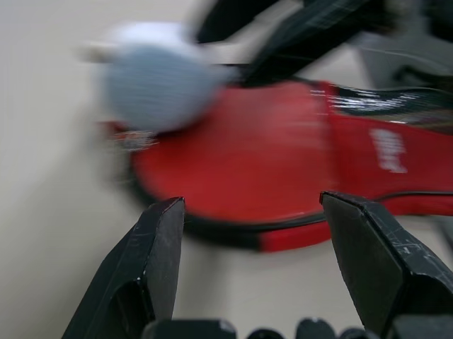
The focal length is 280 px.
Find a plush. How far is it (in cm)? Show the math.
Location: (156, 78)
Edges: (113, 114), (188, 33)
Size in pixels = sqrt((188 - 113)^2 + (114 - 33)^2) = 110 px
Physical size ≈ 6.6 cm
Distance from the camera = focal length * physical size / size in pixels = 280 * 6.6 / 110 = 16.8 cm
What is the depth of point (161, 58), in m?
0.152
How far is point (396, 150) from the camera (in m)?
0.195
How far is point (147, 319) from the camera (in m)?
0.063
